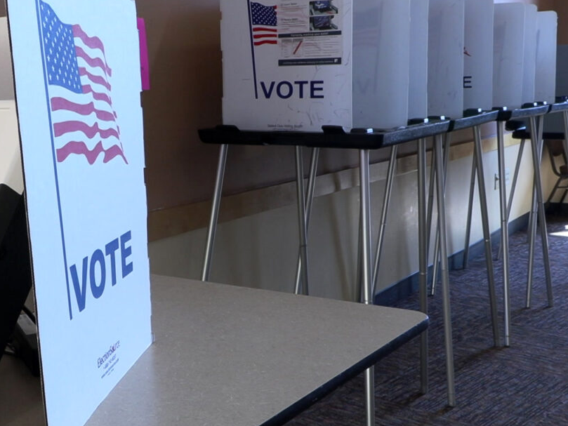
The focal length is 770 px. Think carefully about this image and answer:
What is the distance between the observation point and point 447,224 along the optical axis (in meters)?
4.11

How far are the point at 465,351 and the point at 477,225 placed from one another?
1.71m

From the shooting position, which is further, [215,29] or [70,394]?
[215,29]

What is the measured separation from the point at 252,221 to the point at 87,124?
1923 mm

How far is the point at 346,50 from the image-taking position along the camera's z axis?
1.96 m

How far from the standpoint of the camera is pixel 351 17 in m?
1.95

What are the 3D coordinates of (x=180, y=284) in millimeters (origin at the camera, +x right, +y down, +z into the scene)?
(-172, 118, 1265)

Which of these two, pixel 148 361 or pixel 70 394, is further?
pixel 148 361

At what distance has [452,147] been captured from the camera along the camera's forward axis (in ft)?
13.7

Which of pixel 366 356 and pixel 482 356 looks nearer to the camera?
pixel 366 356

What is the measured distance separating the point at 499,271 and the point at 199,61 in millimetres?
2405

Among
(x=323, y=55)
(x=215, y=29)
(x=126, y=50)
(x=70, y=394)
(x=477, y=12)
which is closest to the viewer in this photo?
(x=70, y=394)

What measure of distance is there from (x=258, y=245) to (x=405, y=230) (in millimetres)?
1237

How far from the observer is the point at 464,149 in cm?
432

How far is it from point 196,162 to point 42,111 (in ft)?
5.74

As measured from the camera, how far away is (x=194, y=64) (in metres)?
2.32

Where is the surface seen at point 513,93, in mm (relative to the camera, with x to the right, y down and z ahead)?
(893, -470, 3151)

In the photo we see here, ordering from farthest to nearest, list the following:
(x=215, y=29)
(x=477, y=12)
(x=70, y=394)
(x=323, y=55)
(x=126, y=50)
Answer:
1. (x=477, y=12)
2. (x=215, y=29)
3. (x=323, y=55)
4. (x=126, y=50)
5. (x=70, y=394)

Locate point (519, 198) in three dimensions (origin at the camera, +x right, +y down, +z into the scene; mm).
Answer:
(1552, -101, 5353)

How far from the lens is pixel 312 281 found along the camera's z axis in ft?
9.89

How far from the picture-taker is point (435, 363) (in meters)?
2.87

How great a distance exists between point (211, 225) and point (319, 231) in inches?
35.6

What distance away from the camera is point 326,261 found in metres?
3.12
